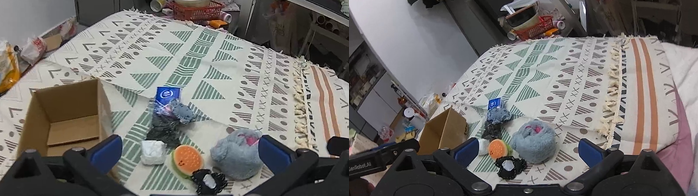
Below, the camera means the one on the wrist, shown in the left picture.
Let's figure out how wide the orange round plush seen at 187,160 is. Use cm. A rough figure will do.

5 centimetres.

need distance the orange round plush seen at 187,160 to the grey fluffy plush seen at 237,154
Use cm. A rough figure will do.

8 centimetres.

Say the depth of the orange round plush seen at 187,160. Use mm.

348 millimetres.

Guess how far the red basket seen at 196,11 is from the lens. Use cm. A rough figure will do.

79 centimetres.

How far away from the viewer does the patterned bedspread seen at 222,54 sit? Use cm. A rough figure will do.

64 centimetres.

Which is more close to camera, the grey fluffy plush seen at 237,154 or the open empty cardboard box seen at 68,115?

The grey fluffy plush.

